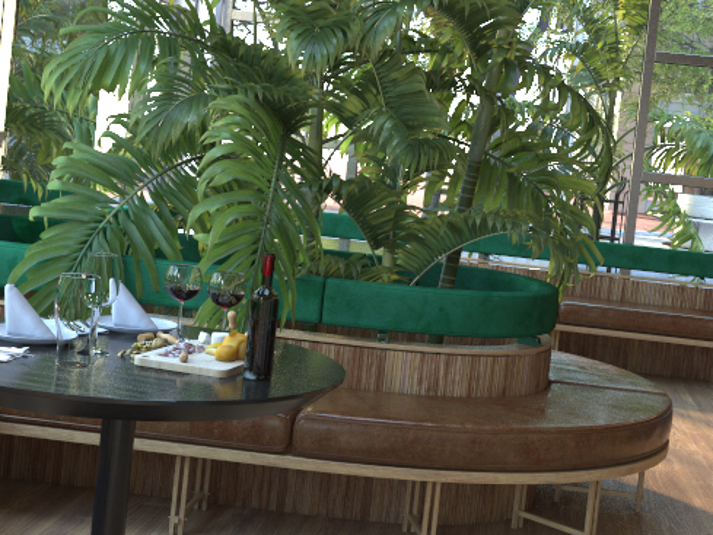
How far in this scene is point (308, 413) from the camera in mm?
4140

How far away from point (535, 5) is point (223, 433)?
5.33 metres

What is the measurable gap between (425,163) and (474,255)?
439 centimetres

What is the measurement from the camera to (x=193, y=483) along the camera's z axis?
15.4ft

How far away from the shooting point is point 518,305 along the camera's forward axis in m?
4.71

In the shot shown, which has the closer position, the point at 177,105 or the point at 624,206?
the point at 177,105

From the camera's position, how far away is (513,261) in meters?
8.84

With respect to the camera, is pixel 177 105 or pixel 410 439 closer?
pixel 410 439

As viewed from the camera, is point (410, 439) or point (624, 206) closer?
point (410, 439)

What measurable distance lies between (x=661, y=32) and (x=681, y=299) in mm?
1804

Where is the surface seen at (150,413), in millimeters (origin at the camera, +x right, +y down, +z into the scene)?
(-431, 305, 2780)

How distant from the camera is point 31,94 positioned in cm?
502

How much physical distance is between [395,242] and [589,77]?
400 centimetres

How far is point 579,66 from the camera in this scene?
28.5ft

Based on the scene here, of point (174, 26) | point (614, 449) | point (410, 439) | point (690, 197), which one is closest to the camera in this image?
point (410, 439)

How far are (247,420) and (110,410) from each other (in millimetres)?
1412

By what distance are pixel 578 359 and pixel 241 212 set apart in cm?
211

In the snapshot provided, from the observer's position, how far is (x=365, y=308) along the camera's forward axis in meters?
4.58

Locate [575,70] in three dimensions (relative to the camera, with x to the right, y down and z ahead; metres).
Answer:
(1.48, -1.34, 8.68)

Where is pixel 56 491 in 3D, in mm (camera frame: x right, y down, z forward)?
(-1050, 785, 4667)

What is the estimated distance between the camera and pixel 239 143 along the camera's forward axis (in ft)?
14.6

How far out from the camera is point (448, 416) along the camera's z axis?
14.0 feet

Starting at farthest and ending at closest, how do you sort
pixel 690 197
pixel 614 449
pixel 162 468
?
1. pixel 690 197
2. pixel 162 468
3. pixel 614 449
